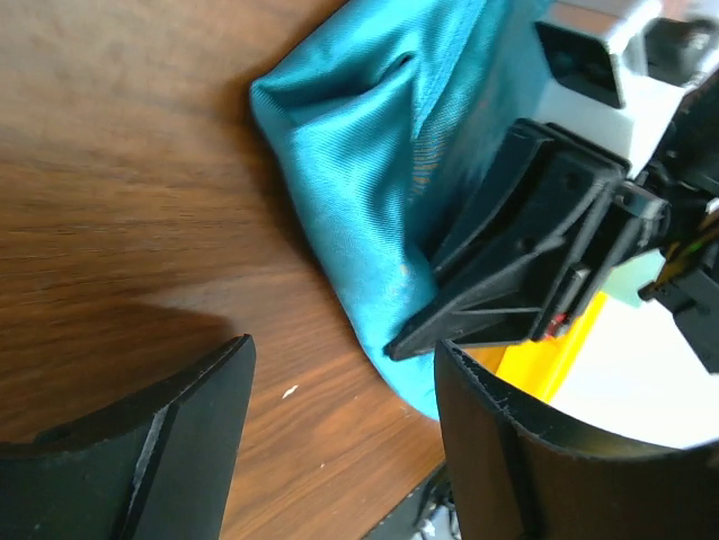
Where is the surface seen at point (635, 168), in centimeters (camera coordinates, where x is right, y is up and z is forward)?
(12.3, 4.5, 19.2)

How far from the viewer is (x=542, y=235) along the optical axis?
189 mm

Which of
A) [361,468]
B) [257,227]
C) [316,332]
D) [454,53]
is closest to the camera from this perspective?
[257,227]

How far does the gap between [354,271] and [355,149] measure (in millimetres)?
48

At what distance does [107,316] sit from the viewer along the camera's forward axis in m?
0.113

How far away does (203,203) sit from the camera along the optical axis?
0.394ft

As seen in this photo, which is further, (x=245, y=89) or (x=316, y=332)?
(x=316, y=332)

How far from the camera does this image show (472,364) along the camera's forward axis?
0.116 metres

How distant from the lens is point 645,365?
2.306ft

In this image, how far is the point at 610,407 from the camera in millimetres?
738

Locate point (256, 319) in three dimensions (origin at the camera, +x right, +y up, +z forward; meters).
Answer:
(-0.037, -0.018, 0.157)

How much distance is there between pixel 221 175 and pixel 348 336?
0.116 m

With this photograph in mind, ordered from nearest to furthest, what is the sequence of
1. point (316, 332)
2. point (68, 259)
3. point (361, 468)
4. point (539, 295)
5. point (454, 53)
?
point (68, 259)
point (454, 53)
point (316, 332)
point (539, 295)
point (361, 468)

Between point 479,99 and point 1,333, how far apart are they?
19.0cm

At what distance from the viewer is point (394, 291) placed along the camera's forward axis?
182 millimetres

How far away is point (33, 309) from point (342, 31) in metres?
0.105

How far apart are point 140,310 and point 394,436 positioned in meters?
0.270

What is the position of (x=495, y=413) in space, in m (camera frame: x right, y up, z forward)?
(0.026, -0.028, 0.084)

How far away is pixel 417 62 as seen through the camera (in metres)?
0.151

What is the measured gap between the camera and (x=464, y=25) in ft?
0.545

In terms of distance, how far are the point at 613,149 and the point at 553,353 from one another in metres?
0.350

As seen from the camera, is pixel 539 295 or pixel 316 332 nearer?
pixel 316 332

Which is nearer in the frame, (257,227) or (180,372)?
(180,372)
